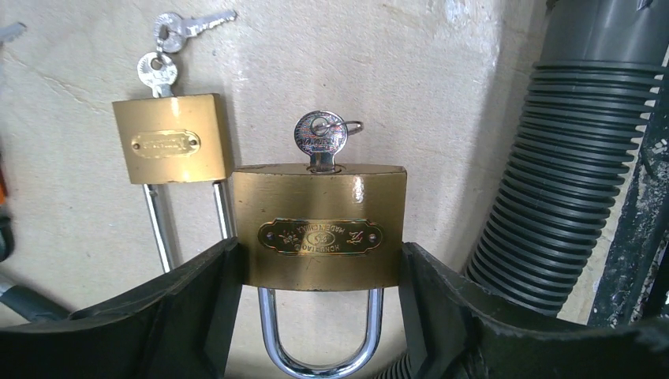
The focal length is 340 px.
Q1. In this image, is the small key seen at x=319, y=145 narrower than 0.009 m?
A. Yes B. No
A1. B

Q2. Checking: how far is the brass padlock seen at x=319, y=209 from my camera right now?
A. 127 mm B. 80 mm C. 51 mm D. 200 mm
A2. A

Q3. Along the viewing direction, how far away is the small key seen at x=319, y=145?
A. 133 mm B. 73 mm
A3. A

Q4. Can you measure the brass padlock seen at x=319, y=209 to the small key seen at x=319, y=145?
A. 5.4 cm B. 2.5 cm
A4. B

